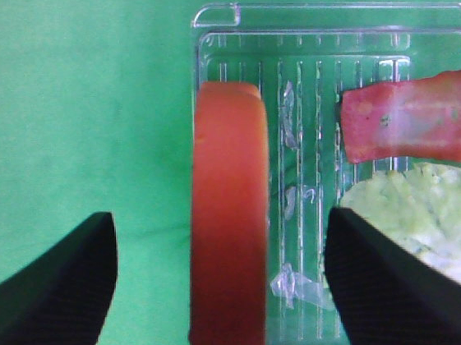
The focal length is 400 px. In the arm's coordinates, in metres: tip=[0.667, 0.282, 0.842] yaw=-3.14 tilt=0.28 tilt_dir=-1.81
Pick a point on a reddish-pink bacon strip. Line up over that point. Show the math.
Reddish-pink bacon strip: at (418, 121)
Going straight down, the gripper lands at: (219, 238)
Offset right in the image: about 0.114 m
Offset up in the image: about 0.030 m
Image right, in the arm's axes = (cos(yaw), sin(yaw)) = (cos(-3.14), sin(-3.14)) = (-1.000, -0.002)
Image up, in the arm's axes = (-sin(yaw), cos(yaw)) = (0.002, -1.000)
Move = offset right * image right + offset up * image up = 0.114 * (-1.000, -0.002) + 0.030 * (0.002, -1.000) = (-0.114, -0.030) m
Goal = tip + move = (0.667, 0.282) + (-0.114, -0.030) = (0.553, 0.252) m
Distance to move = sqrt((-0.114)^2 + (-0.030)^2) = 0.118 m
Already lined up (within 0.02 m)? 0.118 >= 0.02, so no
